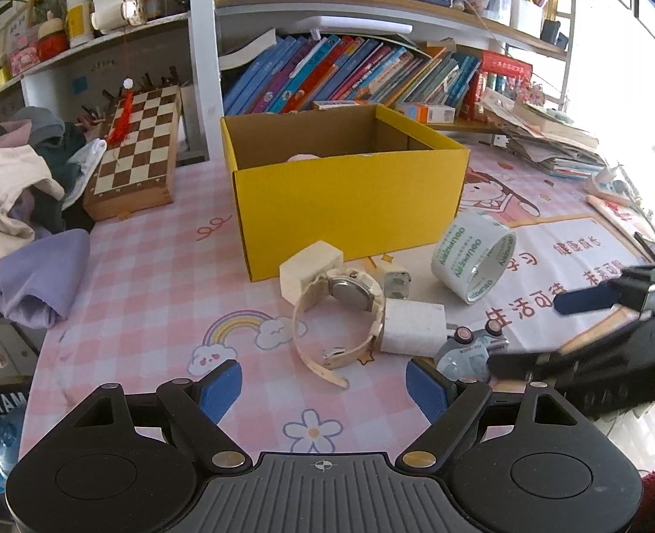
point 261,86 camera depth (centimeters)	59
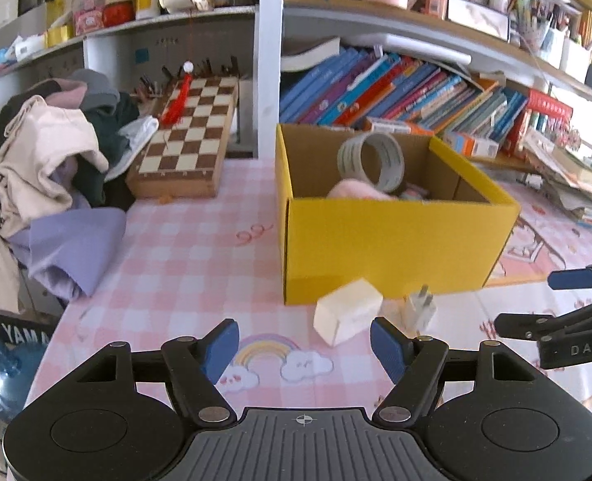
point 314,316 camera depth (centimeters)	29
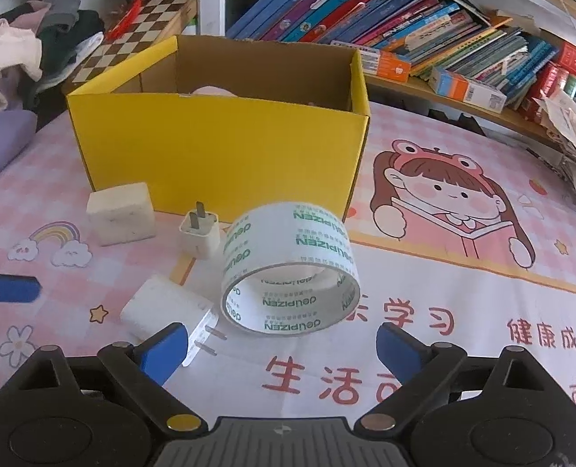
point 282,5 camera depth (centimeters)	51
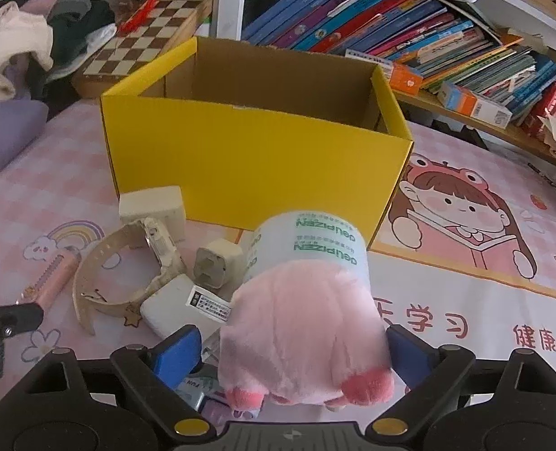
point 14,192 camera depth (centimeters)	30
